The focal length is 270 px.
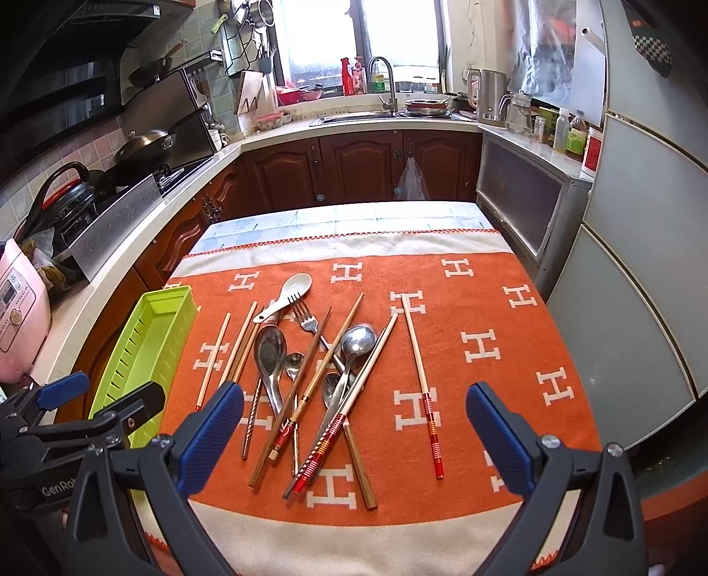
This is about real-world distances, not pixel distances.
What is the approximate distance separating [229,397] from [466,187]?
4.459ft

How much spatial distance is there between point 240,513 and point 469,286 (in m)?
0.406

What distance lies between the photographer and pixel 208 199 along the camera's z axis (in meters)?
0.769

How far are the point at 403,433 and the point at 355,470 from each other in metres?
0.059

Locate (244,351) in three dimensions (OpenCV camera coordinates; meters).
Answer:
(-0.142, 0.059, 0.323)

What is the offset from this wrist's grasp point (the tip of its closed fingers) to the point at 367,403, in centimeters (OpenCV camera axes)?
(1.2, 6.6, 13.9)

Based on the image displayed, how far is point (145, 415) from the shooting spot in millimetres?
102

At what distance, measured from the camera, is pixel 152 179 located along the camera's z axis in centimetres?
51.9

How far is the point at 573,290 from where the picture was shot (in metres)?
0.587

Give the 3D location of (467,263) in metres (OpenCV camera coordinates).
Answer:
(0.182, -0.067, 0.410)

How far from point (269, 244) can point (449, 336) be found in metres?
0.369

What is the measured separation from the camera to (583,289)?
54.2 cm

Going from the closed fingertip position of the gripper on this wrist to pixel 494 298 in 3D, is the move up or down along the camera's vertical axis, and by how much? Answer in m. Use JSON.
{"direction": "up", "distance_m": 0.045}

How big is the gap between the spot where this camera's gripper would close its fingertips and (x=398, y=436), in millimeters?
150

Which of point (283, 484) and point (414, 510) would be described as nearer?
point (414, 510)

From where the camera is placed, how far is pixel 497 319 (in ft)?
1.069

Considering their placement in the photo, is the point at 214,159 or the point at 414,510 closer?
the point at 414,510

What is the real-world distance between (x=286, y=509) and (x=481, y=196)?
1.294 meters

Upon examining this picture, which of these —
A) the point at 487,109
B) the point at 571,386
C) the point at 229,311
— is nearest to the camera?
the point at 571,386

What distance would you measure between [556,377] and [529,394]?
4.9 cm

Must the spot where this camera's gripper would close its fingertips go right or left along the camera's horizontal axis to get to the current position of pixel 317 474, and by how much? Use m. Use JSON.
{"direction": "left", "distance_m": 0.037}

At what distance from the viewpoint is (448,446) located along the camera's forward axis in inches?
8.87

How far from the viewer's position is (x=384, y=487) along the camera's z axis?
0.672ft

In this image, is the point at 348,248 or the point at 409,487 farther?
the point at 348,248

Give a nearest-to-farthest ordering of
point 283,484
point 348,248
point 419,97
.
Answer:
point 283,484, point 348,248, point 419,97

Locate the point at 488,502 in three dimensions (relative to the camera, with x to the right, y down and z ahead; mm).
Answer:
(123, 182, 177)

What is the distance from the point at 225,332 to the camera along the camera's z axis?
353 mm
